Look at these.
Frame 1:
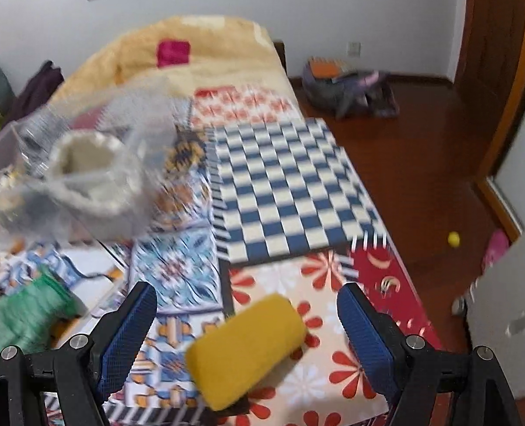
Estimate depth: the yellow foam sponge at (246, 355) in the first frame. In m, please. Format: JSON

{"answer_m": 0.116}

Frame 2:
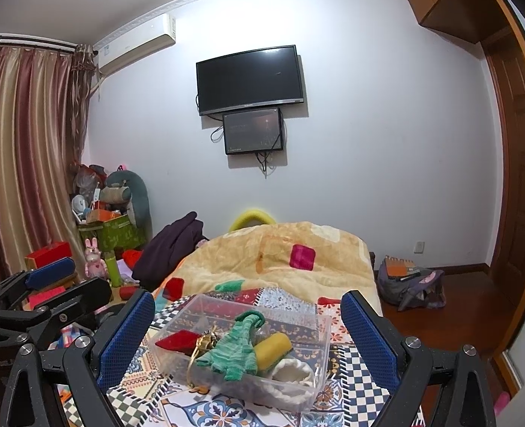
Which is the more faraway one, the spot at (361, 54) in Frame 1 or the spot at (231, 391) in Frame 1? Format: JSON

{"answer": "spot at (361, 54) in Frame 1"}

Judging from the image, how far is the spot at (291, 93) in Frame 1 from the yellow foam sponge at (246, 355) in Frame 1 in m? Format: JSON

{"answer_m": 0.537}

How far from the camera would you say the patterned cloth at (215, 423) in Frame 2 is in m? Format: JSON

{"answer_m": 0.212}

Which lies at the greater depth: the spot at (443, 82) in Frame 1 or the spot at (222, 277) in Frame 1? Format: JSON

{"answer": "spot at (443, 82) in Frame 1"}

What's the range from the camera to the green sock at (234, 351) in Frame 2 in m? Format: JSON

{"answer_m": 0.259}

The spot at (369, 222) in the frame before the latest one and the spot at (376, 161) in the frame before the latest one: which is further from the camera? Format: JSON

{"answer": "spot at (376, 161) in the frame before the latest one"}

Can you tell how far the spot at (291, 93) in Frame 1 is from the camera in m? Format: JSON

{"answer_m": 0.538}

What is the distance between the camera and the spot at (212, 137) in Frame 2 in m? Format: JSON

{"answer_m": 1.610}

